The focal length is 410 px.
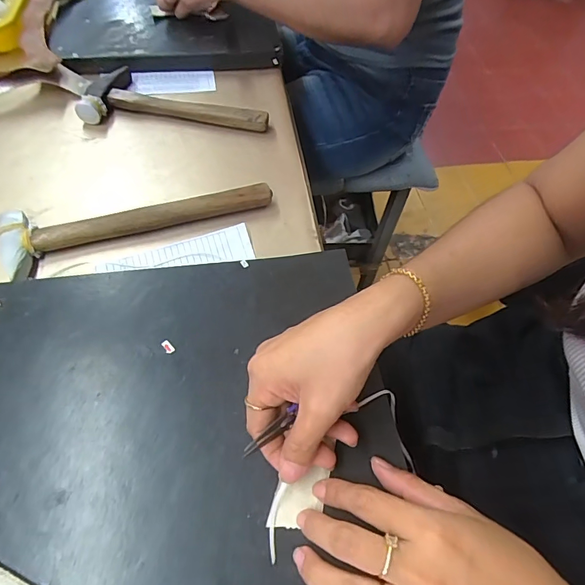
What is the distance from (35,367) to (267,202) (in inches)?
9.88

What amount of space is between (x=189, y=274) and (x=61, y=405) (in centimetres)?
13.8

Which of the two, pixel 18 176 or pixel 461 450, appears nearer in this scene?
pixel 461 450

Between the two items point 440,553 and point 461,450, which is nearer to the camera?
point 440,553

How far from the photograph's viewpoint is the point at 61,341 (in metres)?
0.323

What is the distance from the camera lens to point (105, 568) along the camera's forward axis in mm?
248

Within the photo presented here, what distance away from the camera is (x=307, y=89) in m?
0.685

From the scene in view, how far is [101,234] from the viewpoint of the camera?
390 mm

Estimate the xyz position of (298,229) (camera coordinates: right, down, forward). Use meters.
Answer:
(0.006, -0.064, 0.420)

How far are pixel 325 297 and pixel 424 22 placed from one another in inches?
19.33

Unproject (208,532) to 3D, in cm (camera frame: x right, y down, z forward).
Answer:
(-5.3, 15.2, 26.1)

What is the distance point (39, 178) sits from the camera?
437mm

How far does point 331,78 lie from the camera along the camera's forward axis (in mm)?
671

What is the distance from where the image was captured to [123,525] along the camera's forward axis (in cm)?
26.0

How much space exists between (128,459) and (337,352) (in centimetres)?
16.3

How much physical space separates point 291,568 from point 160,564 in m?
0.080

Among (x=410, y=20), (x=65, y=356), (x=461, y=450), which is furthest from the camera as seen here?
(x=410, y=20)

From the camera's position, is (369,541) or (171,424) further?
(171,424)

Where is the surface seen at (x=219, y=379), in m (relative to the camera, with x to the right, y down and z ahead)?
(-0.056, 0.066, 0.314)

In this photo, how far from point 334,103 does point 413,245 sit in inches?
29.91

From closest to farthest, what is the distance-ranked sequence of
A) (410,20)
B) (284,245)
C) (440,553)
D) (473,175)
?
(440,553)
(284,245)
(410,20)
(473,175)

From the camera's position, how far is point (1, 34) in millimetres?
515

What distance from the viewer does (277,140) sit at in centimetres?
49.3
